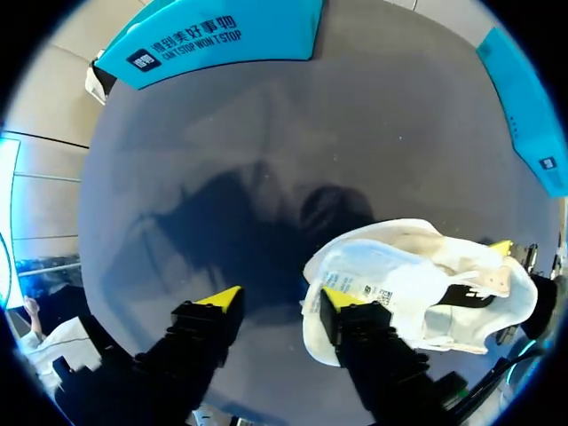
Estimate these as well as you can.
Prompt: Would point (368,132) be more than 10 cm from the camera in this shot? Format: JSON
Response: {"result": true}

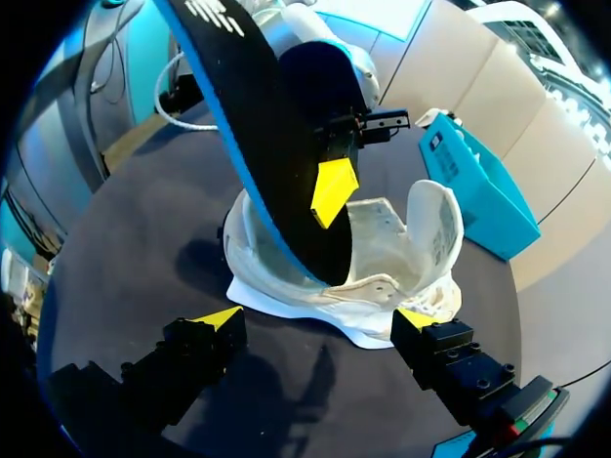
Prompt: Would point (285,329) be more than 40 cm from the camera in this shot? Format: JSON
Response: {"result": false}

